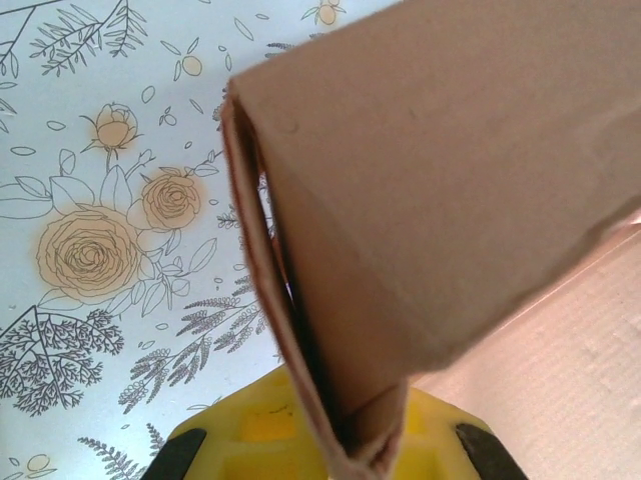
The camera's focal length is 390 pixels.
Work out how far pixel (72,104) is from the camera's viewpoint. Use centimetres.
16.0 cm
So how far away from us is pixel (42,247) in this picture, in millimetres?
158 mm
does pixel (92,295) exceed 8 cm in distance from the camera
yes
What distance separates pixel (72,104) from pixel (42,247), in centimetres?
6.0 cm
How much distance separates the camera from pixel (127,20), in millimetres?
168 mm
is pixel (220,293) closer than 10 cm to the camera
no
